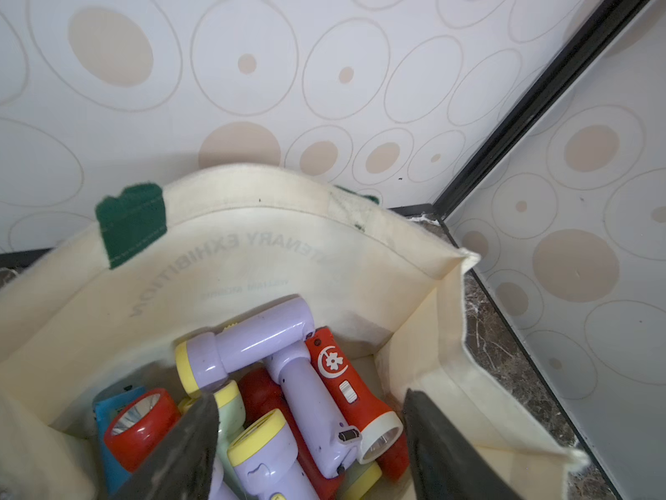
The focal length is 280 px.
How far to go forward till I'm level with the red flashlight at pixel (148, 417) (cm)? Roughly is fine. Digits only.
6
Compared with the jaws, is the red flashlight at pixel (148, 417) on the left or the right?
left
